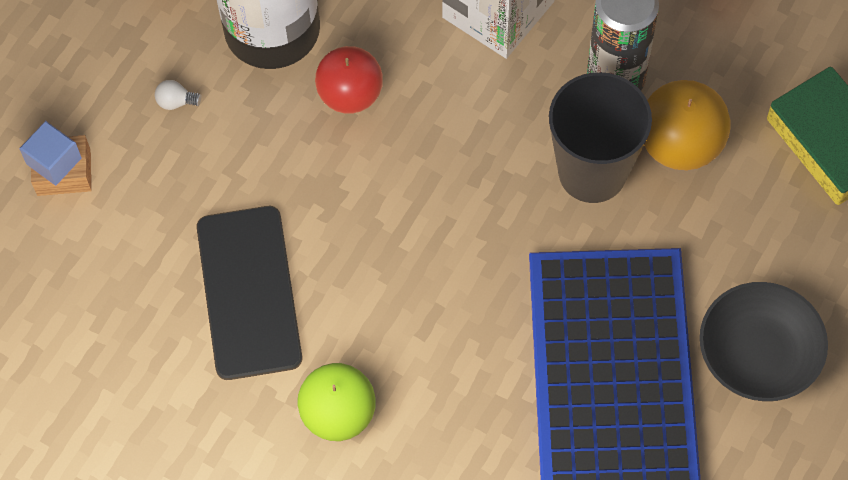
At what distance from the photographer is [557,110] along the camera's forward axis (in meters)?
1.689

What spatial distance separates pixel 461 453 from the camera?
1661mm

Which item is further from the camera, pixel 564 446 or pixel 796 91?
pixel 796 91

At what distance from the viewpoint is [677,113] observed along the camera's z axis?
1.705m

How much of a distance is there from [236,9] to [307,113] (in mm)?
123

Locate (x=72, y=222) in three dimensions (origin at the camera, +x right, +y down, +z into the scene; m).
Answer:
(-0.307, -0.015, 1.751)

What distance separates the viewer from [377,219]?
174.7 cm

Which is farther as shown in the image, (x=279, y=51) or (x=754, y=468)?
(x=279, y=51)

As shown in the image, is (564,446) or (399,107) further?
(399,107)

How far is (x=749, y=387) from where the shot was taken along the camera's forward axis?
1672 millimetres

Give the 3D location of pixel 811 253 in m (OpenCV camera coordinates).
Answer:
(0.334, 0.012, 1.728)

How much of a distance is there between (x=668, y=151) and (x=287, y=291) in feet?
1.138

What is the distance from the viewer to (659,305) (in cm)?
169.3

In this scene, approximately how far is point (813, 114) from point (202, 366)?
572 mm

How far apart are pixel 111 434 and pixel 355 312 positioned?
22.9cm

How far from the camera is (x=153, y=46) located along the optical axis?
71.66 inches

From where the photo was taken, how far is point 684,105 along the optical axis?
5.598 feet
